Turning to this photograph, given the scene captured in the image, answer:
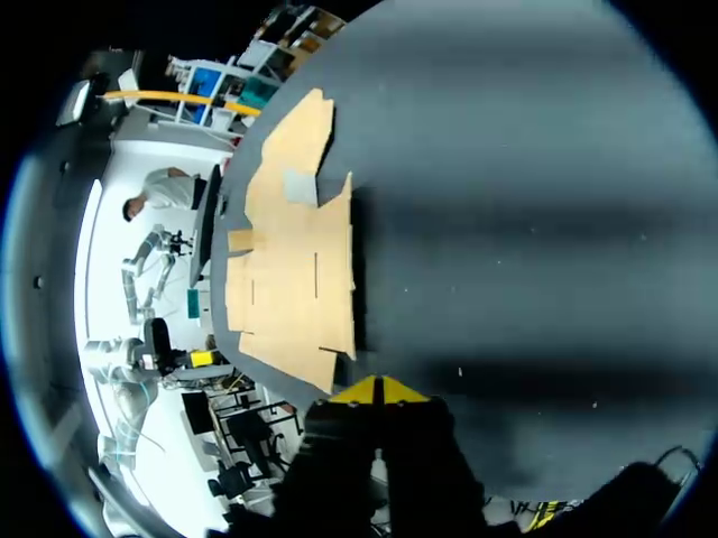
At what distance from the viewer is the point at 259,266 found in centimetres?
32.9

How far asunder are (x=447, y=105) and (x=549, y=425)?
0.220m

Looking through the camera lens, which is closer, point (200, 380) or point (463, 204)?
point (463, 204)

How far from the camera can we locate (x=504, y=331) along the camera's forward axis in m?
0.112

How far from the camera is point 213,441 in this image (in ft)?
6.701

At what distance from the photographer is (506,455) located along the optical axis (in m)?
0.101

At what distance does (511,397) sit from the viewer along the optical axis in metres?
0.105

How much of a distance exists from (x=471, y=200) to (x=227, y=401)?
2.498 metres

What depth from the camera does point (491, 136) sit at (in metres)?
0.111

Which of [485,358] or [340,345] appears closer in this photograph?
[485,358]

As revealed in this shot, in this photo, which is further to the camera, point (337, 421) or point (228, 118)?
point (228, 118)

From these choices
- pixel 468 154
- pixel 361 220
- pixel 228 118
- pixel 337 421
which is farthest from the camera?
pixel 228 118

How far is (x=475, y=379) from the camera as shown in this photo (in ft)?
0.398

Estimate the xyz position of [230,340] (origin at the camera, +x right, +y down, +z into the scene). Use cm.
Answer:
(-35.2, 12.8, 48.4)

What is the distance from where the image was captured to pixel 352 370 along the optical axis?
7.42 inches

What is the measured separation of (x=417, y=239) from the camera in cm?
15.0

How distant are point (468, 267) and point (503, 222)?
0.033 metres

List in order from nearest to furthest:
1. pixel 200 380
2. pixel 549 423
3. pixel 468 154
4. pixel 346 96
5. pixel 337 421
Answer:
pixel 337 421
pixel 549 423
pixel 468 154
pixel 346 96
pixel 200 380

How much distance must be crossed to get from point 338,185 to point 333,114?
11.1cm

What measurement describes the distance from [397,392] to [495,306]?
7.1 centimetres

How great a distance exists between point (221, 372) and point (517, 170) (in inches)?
80.45

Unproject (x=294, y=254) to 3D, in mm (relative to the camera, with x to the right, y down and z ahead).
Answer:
(-91, -37, 253)

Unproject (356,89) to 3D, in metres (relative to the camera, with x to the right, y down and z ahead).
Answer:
(-0.022, -0.228, 0.198)
